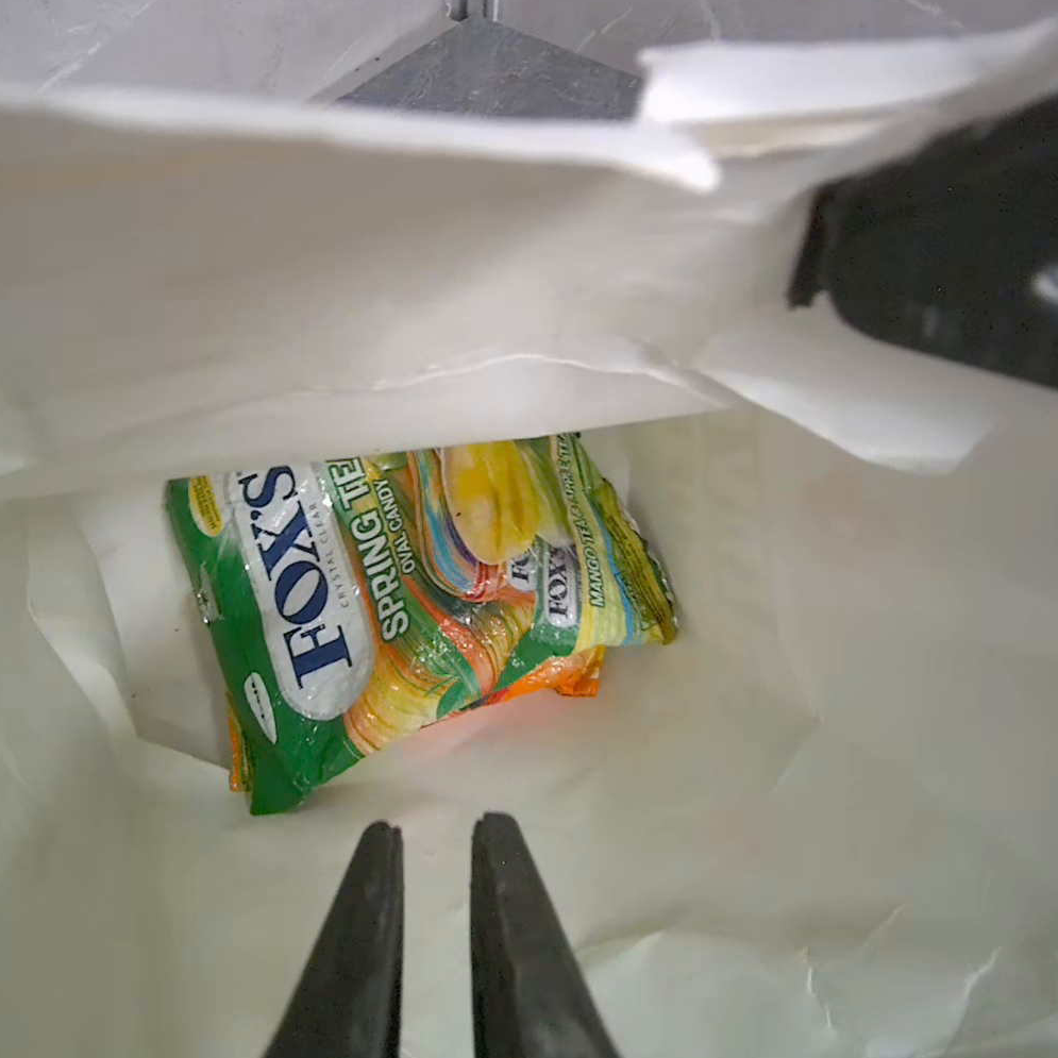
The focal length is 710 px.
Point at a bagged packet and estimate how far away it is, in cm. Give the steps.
Position in the image: (412, 586)
Edges: (216, 648), (647, 545)
Apparent size = sqrt((647 - 216)**2 + (648 - 545)**2) = 443 px
True size ~ 16.1 cm
Depth = focal length * true size / apparent size = 710 * 16.1 / 443 = 25.8 cm
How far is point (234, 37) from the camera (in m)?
0.485
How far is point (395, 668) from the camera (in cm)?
24.0
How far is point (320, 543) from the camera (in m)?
0.243
